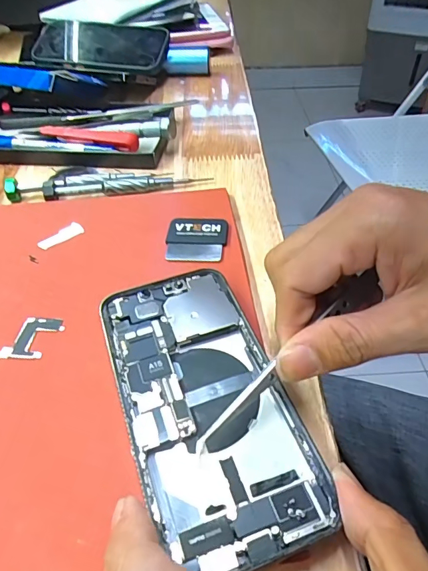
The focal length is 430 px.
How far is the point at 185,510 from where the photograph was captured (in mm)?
170

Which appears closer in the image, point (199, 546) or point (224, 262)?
point (199, 546)

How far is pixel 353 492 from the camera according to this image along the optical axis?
0.526 feet

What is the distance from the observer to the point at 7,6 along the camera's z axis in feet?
1.858

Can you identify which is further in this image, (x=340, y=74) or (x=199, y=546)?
(x=340, y=74)

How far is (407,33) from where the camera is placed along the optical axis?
1520mm

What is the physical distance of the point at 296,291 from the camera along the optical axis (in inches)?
7.39

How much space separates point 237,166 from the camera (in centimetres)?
36.6

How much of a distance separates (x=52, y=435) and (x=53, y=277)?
0.344ft

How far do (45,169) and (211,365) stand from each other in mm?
254

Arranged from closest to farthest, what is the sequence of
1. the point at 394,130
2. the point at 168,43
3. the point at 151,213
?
the point at 151,213
the point at 168,43
the point at 394,130

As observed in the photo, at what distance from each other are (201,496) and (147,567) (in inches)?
2.80

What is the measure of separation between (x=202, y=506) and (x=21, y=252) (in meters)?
0.196

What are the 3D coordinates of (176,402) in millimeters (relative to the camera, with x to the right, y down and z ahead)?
(-17, 53, 196)

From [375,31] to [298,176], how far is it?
563 millimetres

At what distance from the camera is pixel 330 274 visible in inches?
7.07

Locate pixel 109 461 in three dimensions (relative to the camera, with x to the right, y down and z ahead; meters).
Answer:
(-0.045, 0.076, 0.186)

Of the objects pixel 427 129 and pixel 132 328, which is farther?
pixel 427 129

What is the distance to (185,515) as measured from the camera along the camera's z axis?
0.169 meters

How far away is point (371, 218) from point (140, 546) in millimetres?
134

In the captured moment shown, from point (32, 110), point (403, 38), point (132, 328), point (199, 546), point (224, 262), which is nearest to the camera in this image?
point (199, 546)

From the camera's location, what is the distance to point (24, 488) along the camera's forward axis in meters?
0.178

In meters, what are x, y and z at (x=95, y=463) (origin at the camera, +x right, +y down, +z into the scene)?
(-0.051, 0.076, 0.185)
